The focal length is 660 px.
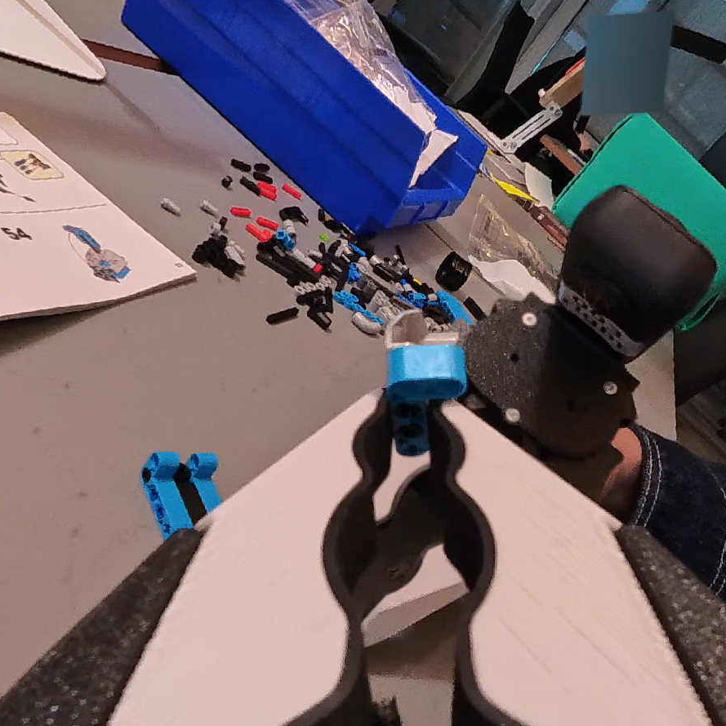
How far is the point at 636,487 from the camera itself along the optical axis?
0.375m

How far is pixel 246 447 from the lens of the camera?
294mm

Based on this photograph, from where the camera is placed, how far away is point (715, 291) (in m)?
1.344

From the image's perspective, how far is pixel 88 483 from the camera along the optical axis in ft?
0.764

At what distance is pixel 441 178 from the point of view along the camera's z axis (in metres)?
0.730

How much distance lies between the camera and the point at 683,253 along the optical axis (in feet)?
0.628

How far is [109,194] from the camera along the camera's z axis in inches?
15.41

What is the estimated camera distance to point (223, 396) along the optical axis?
313 mm

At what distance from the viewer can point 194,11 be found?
1.906 ft

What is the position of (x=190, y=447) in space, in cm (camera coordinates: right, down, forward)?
(-6.9, 3.8, 27.5)
